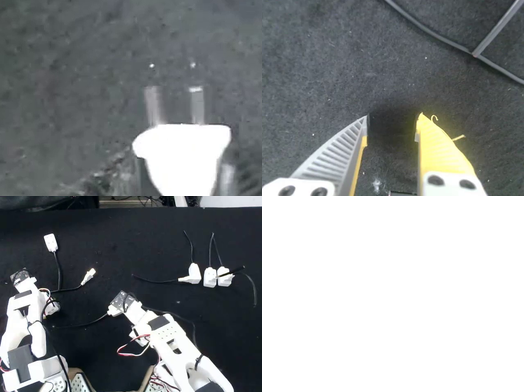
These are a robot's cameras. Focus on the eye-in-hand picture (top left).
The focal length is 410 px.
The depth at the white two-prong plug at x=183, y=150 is 11.6 cm.
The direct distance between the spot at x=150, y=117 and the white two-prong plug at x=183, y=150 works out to 1.5 cm.
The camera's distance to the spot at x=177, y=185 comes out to 11.5 cm.
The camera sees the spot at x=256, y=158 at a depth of 12.5 cm.
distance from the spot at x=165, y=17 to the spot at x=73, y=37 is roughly 2.6 cm
